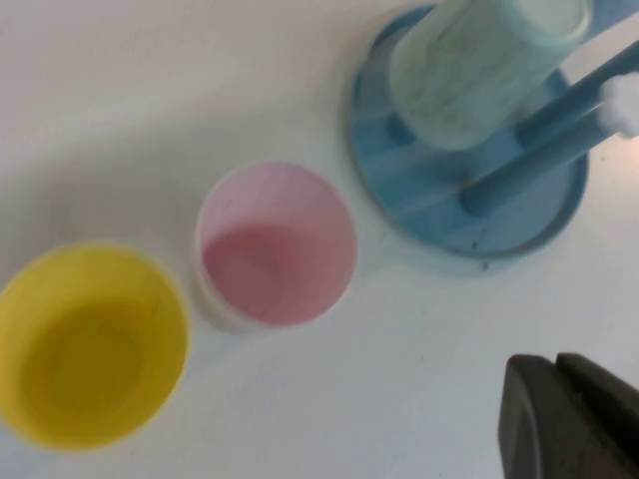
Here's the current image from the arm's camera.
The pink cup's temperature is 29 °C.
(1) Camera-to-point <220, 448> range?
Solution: approximately 33.3 centimeters
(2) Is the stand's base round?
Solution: Yes
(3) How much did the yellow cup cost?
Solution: Can't tell from the photo.
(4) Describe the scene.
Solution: A yellow cup and a pink cup sit on a pale surface. Near the top right is a blue stand with a round base and rods, with a pale green cup at it. Part of a black gripper shows in the bottom right corner.
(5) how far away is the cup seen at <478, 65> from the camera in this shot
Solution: approximately 34.0 centimeters
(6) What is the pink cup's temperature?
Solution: The pink cup's temperature is 29 °C.
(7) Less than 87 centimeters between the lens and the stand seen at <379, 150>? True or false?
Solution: true
